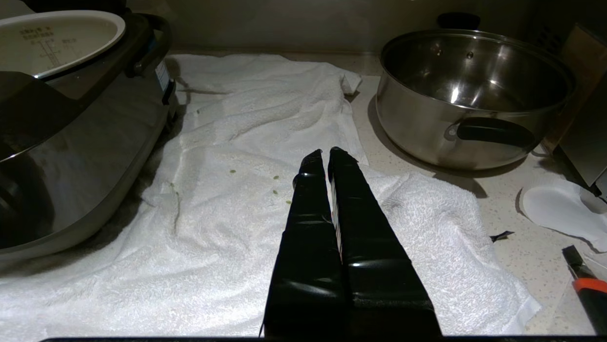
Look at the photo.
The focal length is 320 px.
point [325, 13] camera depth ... 0.599 metres
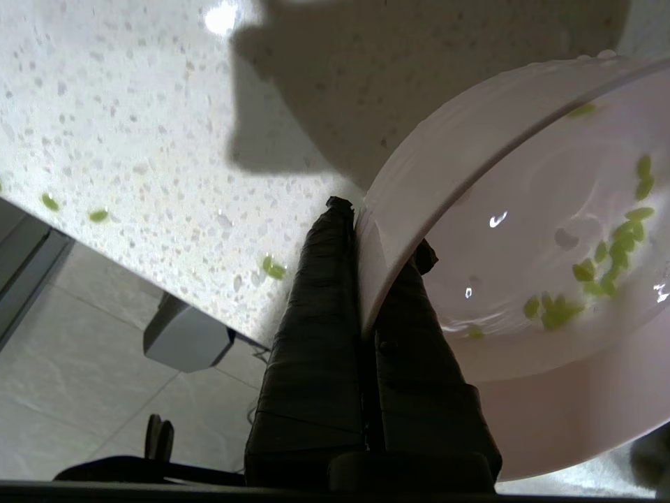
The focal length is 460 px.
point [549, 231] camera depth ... 0.152 metres
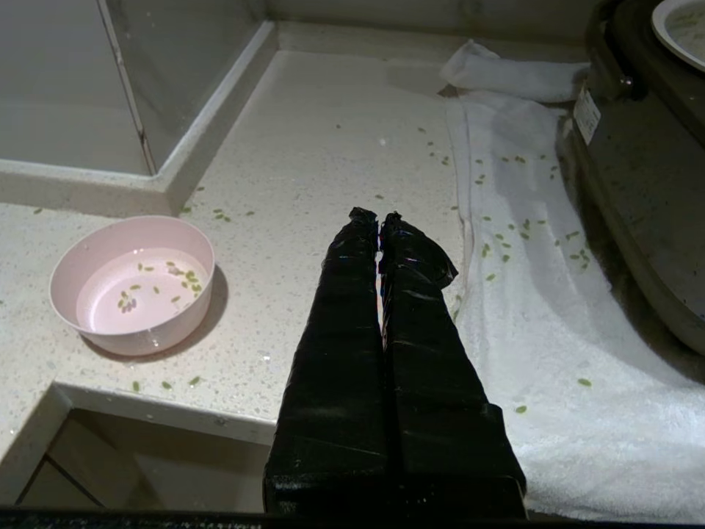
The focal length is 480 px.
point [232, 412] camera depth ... 0.326 metres
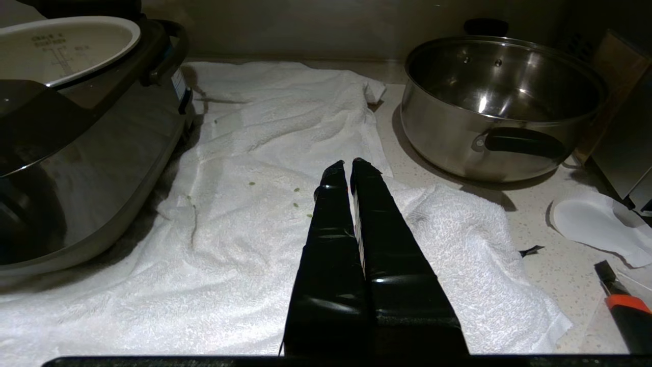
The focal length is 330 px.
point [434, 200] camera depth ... 0.303 metres
